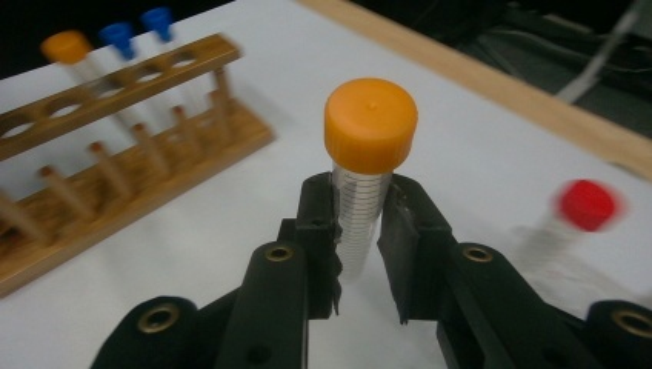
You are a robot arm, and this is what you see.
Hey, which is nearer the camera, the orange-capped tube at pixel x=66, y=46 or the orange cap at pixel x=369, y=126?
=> The orange cap.
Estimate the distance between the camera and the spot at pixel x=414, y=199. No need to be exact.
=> 9 centimeters.
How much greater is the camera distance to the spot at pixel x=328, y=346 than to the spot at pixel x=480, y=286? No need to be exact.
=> 15 centimeters.
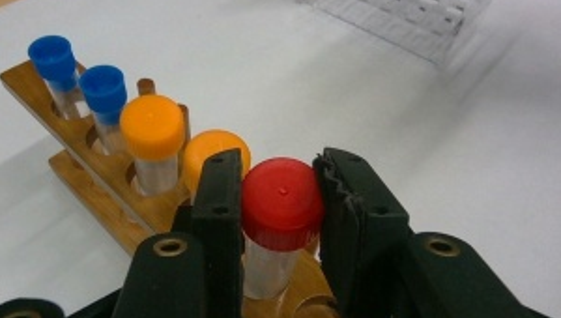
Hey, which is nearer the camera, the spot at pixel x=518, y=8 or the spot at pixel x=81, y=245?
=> The spot at pixel x=81, y=245.
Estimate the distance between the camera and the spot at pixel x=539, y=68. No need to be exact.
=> 37 centimeters.
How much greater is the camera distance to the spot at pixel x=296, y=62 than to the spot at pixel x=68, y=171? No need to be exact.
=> 11 centimeters.
